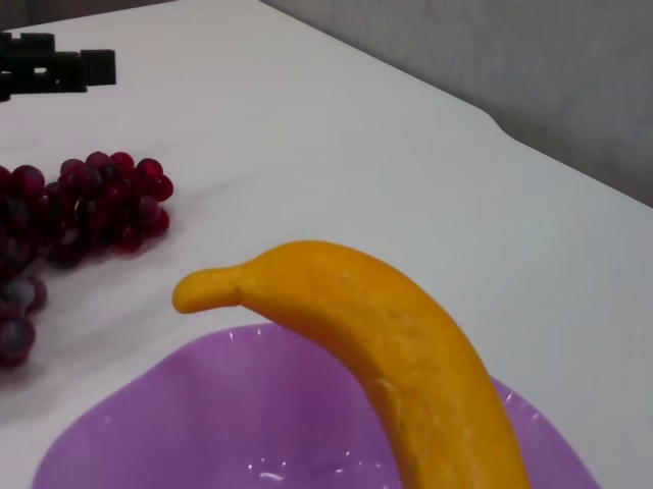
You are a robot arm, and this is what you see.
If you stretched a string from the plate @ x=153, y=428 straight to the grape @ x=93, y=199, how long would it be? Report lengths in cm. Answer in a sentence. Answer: The grape @ x=93, y=199 lies at a distance from the plate @ x=153, y=428 of about 17.0 cm.
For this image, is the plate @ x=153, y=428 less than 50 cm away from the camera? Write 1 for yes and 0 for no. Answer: 1
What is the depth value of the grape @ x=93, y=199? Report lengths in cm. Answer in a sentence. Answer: Measured from the camera, the grape @ x=93, y=199 is 38.8 cm away.
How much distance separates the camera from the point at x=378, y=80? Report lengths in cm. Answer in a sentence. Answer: The depth of the point at x=378, y=80 is 66.4 cm.
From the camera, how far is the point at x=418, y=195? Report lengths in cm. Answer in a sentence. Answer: In this image, the depth of the point at x=418, y=195 is roughly 49.5 cm.
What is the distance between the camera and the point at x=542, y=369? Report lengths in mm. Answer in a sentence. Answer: The z-distance from the camera to the point at x=542, y=369 is 364 mm.
